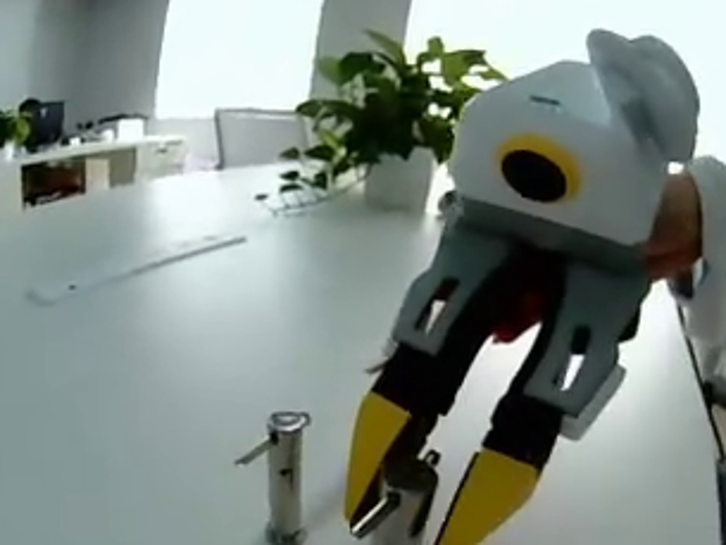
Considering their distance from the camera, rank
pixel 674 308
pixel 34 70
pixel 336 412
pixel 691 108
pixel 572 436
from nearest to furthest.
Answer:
pixel 691 108 → pixel 572 436 → pixel 336 412 → pixel 674 308 → pixel 34 70

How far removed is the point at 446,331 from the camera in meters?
0.187

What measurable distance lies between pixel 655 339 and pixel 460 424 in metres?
0.334

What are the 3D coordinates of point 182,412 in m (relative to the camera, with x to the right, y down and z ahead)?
(-0.110, 0.080, 0.283)

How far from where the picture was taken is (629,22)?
80.68 inches

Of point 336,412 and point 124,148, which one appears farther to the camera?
point 124,148

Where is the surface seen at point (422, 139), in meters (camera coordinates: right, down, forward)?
(0.100, -0.240, 0.876)

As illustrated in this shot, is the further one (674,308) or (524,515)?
(674,308)

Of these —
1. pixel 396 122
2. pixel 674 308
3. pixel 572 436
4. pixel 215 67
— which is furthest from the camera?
pixel 215 67

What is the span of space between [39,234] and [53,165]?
3.109 m

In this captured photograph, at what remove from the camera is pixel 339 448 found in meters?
0.266

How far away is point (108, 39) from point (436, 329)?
537.2 centimetres

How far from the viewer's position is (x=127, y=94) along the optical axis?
4.174 meters

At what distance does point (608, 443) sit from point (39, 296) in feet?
1.730

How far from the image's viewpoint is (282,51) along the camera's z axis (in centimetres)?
325.0

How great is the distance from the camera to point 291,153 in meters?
0.976

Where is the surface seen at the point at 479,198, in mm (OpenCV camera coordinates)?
(43, -29, 186)

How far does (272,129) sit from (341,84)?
975 mm

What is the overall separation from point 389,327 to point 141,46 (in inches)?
182.49

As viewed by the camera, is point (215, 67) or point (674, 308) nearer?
point (674, 308)

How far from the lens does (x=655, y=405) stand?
1.145 feet

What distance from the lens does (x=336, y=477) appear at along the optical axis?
242 mm

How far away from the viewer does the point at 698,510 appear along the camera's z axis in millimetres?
229
